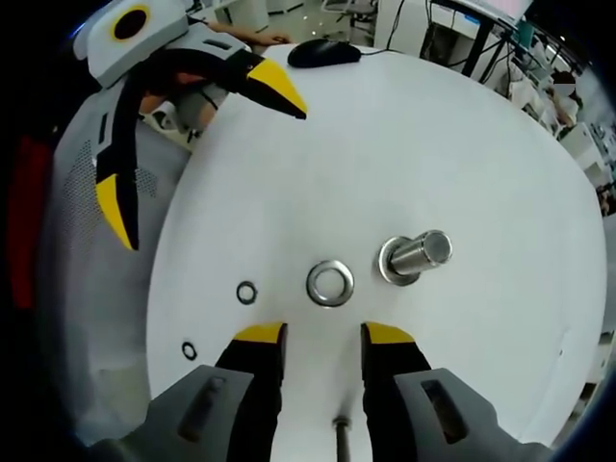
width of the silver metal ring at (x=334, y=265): 35mm.
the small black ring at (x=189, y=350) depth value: 138mm.
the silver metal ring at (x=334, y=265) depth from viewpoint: 150mm.
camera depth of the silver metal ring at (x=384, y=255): 141mm.
